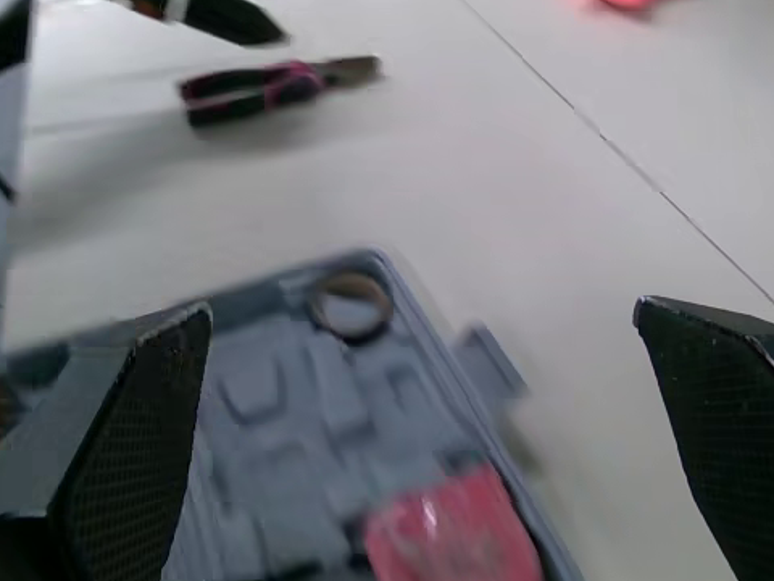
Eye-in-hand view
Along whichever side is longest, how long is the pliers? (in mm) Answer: 153 mm
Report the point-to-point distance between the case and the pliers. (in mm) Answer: 327 mm
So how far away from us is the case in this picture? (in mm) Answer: 245 mm
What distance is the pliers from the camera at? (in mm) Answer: 465 mm
